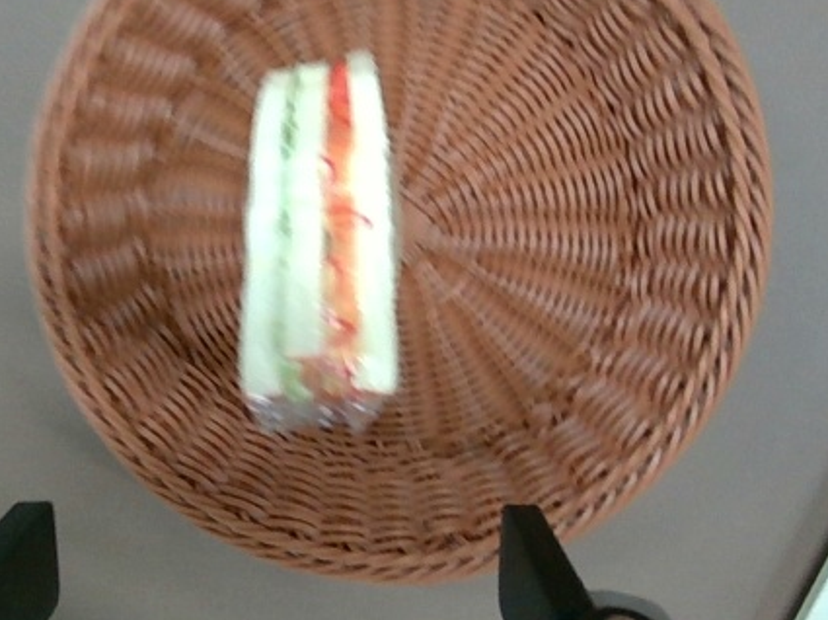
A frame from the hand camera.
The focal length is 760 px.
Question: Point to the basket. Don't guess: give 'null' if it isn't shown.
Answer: x=628, y=205

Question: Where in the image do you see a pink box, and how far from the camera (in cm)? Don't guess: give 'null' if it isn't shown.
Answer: null

